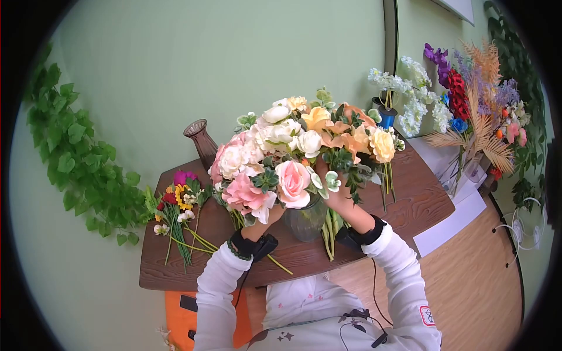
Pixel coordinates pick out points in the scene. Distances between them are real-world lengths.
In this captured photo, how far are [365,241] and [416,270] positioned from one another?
0.14 m

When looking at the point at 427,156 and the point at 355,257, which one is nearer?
the point at 355,257

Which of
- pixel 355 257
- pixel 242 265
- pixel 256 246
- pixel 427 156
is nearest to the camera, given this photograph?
pixel 242 265

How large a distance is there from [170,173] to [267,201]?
2.438ft

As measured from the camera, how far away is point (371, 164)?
22.2cm

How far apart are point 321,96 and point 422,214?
472mm

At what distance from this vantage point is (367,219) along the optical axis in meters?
0.29

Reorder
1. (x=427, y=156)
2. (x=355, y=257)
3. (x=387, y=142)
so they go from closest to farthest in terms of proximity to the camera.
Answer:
(x=387, y=142) < (x=355, y=257) < (x=427, y=156)

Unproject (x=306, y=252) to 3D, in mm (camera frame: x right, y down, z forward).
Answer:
(58, 183, 452)

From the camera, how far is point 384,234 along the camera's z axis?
0.28 m

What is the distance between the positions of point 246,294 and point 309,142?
1165 mm

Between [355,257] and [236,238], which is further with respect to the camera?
[355,257]

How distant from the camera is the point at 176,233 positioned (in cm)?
52.9

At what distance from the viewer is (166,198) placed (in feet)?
1.86

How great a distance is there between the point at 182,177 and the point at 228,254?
432mm

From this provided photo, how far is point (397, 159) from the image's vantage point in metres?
0.58

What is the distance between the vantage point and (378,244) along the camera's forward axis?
281mm

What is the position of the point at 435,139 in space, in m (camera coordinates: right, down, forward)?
(0.703, -0.204, 0.596)

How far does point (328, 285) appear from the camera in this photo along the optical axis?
553 mm

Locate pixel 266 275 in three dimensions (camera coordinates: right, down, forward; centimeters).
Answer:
(-4.7, 24.1, 42.8)

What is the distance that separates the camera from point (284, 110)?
0.781ft

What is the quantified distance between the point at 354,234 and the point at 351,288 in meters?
0.88

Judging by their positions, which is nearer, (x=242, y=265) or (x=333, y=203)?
(x=333, y=203)
